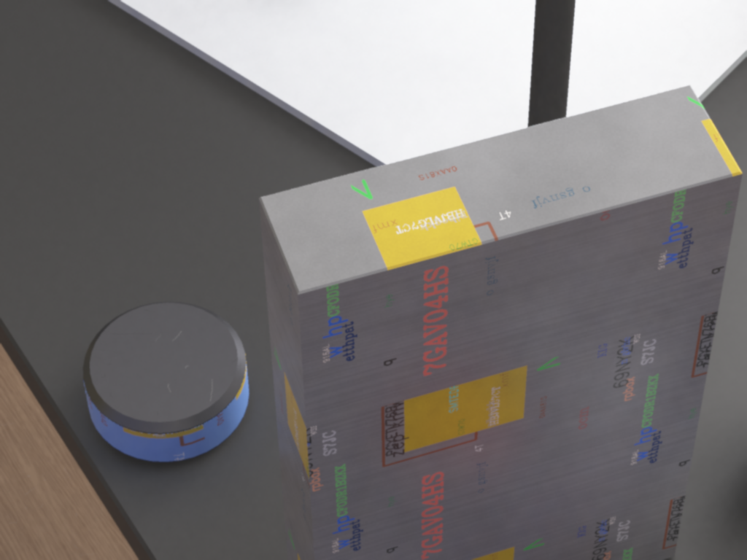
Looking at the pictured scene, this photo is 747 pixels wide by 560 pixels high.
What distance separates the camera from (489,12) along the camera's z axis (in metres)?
1.36

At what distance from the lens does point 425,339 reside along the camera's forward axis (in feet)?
3.00

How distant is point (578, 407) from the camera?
3.256ft

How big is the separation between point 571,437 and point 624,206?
0.16m

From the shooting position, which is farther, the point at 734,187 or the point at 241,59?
the point at 241,59

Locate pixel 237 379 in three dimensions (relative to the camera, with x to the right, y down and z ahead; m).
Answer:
(-0.070, 0.051, 1.160)

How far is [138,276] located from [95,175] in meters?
0.08

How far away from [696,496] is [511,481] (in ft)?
0.55

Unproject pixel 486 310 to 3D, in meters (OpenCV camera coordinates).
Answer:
(0.046, 0.013, 0.914)

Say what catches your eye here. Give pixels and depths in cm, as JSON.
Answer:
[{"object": "can", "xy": [166, 381], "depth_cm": 115.8}]

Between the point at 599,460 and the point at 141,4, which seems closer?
the point at 599,460

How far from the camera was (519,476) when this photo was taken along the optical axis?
1.02 metres

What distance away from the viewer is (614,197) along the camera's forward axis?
891 mm

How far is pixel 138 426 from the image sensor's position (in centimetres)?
114.4

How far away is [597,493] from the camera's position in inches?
41.55

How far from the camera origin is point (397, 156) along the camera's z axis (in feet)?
4.23

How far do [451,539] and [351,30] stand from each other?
1.357 ft

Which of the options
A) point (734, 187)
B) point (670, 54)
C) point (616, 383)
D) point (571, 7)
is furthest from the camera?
point (670, 54)
